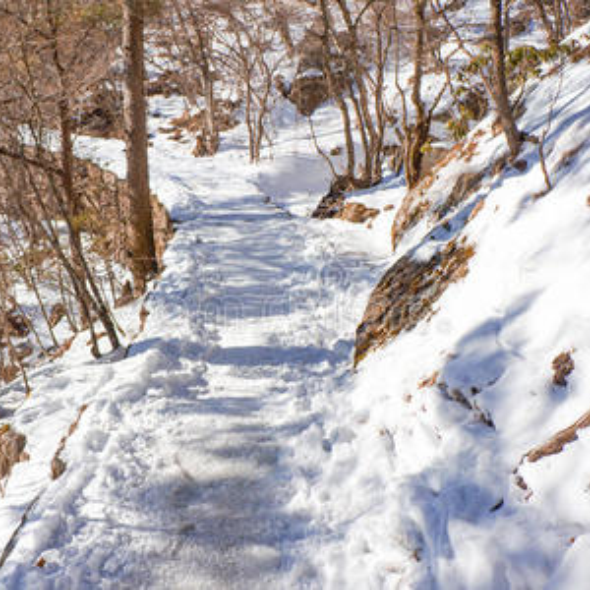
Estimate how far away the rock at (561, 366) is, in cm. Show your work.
Endpoints: (562, 351), (563, 386)
Actual size ≈ 17.6 cm
Size in the image = √((563 - 562)² + (386 - 351)²) = 35 px
Focal length ≈ 500 px
Distance from the camera = focal length · actual size / size in the image = 500 · 17.6 / 35 = 251.4 cm
